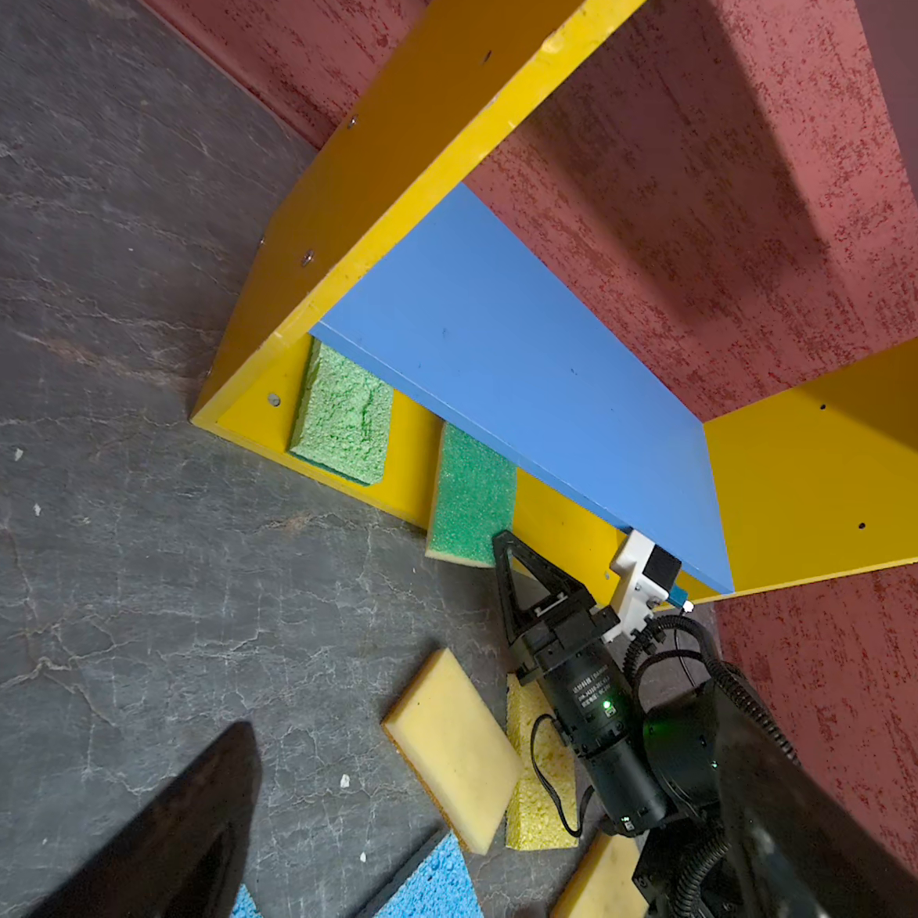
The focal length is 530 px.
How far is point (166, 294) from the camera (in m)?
0.364
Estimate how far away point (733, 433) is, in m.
0.621
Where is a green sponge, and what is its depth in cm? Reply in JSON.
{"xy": [340, 437], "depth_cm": 39.1}
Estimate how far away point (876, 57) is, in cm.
31.9
